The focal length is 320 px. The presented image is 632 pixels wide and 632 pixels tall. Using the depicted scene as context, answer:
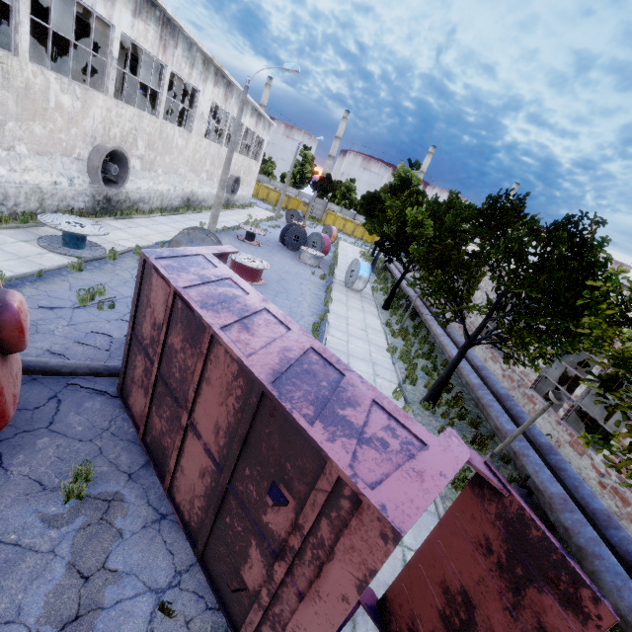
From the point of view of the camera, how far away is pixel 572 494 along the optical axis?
7391mm

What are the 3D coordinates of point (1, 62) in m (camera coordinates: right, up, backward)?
(-9.75, 7.85, -9.80)

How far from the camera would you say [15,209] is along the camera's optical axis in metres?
11.9

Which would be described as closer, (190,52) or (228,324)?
(228,324)

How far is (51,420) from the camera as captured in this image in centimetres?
549

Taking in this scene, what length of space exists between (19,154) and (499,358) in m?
21.4

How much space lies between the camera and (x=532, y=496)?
7.64 m

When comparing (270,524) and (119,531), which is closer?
(270,524)

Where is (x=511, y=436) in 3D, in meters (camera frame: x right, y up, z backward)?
(4.23, -2.62, -6.86)

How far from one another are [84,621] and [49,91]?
15789 mm

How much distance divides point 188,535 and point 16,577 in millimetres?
1857

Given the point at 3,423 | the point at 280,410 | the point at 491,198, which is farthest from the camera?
the point at 491,198

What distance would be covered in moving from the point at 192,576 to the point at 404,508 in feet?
11.6

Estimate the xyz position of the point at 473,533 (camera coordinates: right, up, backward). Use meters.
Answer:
(1.75, -2.42, -3.51)

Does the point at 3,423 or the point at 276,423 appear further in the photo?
the point at 3,423

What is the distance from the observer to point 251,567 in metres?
3.60

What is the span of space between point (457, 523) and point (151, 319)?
17.2 feet

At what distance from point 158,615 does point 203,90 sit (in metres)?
26.1

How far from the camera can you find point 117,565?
4.07 m

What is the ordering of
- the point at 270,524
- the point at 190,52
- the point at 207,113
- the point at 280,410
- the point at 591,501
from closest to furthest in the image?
the point at 280,410 < the point at 270,524 < the point at 591,501 < the point at 190,52 < the point at 207,113

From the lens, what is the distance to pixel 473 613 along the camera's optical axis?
10.9ft

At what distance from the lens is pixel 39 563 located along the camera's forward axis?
3820 millimetres

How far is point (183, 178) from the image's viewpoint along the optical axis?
22.8 m
